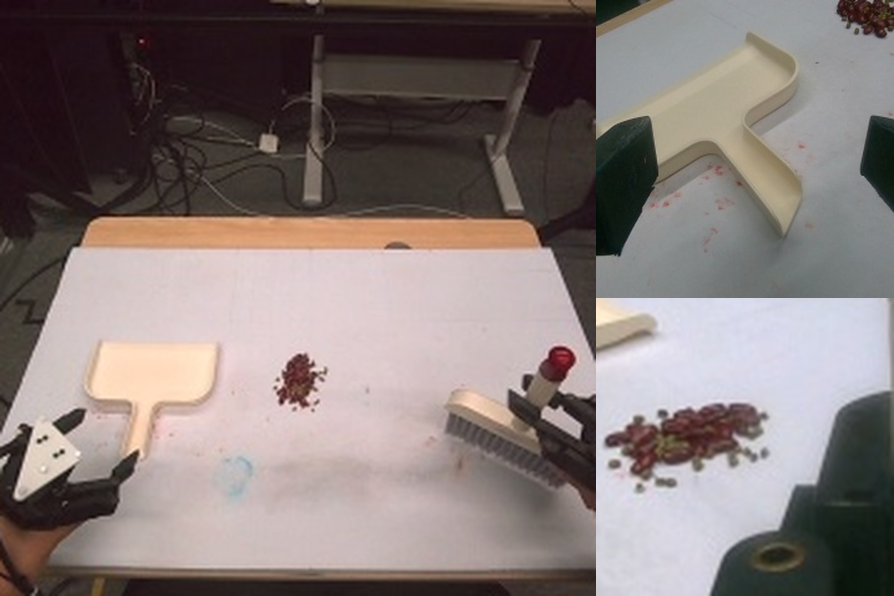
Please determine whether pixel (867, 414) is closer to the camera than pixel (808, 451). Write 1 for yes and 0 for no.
1
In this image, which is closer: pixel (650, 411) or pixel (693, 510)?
Pixel (693, 510).
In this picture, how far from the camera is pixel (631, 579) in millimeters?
305 mm.
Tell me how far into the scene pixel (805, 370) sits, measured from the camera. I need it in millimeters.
450 mm.
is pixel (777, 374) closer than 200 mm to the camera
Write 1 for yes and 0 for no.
0
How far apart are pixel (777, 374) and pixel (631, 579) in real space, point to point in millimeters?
189 mm.
